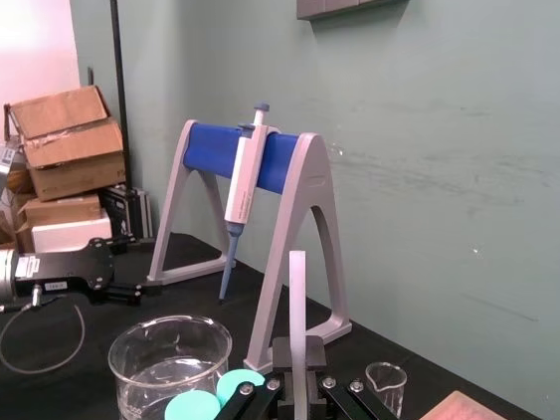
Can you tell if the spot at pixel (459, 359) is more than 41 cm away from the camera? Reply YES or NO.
YES.
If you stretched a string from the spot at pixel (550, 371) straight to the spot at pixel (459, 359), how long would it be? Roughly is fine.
Close to 15 cm.
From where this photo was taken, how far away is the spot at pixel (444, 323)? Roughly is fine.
76 cm or so.
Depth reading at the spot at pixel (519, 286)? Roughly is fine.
Approximately 64 cm.
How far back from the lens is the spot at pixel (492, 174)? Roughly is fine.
About 64 cm.
